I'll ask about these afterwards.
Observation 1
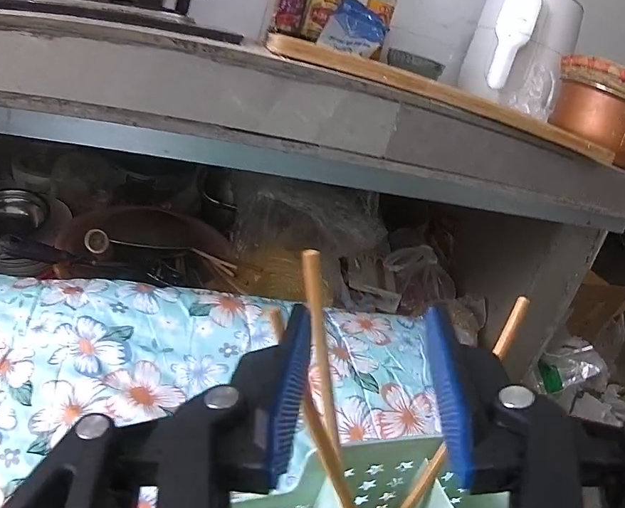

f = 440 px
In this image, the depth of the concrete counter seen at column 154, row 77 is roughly 0.32 m.
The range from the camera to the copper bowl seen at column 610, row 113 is 0.52 m.
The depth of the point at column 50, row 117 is 0.34 m.
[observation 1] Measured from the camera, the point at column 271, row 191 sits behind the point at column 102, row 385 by 0.26 m.
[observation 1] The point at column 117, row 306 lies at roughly 0.40 m from the camera.
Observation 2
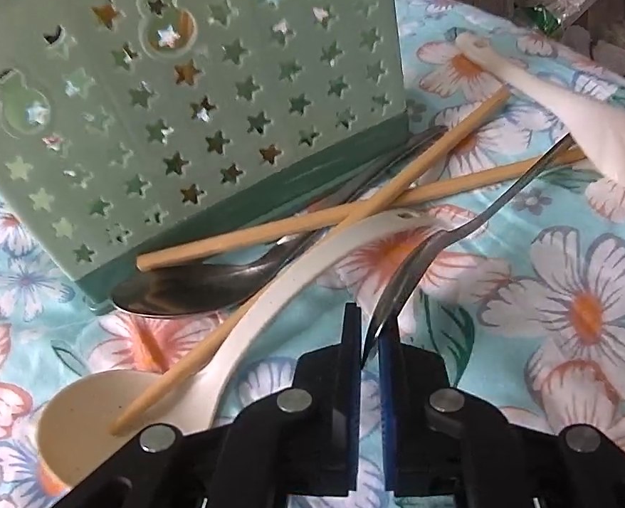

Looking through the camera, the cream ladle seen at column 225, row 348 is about 0.15 m away.
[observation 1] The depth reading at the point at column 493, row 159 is 0.44 m.
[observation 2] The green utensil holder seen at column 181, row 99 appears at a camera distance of 0.15 m.
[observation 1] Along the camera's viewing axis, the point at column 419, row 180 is 0.47 m out.
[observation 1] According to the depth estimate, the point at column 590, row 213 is 0.59 m from the camera.
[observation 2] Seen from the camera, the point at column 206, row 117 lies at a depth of 0.16 m.
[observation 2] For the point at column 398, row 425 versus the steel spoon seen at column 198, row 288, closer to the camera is the point at column 398, row 425.
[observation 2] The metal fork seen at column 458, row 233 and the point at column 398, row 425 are 0.10 m apart.
